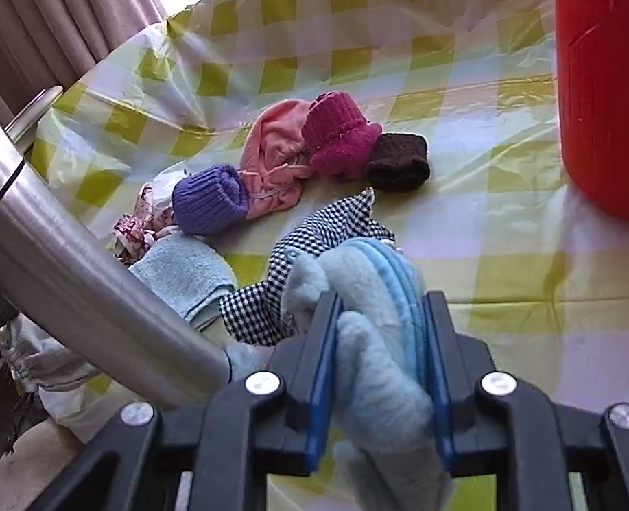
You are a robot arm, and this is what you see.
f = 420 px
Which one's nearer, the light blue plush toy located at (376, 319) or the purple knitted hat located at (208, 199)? The light blue plush toy is closer to the camera.
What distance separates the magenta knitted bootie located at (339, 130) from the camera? Roughly 332 mm from the viewpoint.
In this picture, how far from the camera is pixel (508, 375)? The depth is 79 mm.
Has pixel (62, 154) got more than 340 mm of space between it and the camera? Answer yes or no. yes
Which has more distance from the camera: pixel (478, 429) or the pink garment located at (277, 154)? The pink garment located at (277, 154).
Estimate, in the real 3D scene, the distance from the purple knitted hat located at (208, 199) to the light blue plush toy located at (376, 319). Estimated: 276 mm.
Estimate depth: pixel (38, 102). The camera is 496 mm from pixel (38, 102).
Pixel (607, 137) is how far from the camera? The camera is 182 mm from pixel (607, 137).
